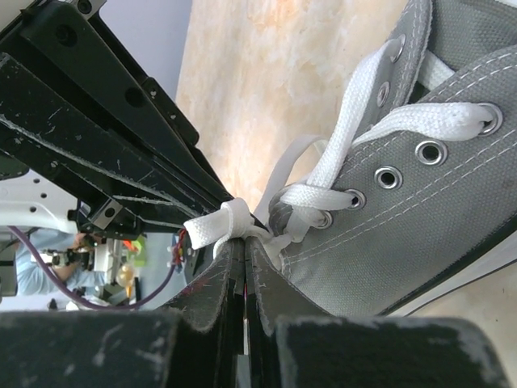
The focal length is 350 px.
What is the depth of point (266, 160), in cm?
31.1
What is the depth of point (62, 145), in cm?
13.5
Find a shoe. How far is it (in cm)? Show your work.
Position in the image: (449, 183)
Edge pixels: (346, 92), (513, 260)
Size in the image = √((513 - 346)² + (260 - 92)²) = 237 px
Actual size ≈ 7.8 cm
Depth = focal length × actual size / size in the image = 350 × 7.8 / 237 = 11.5 cm
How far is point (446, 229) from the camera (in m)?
0.112
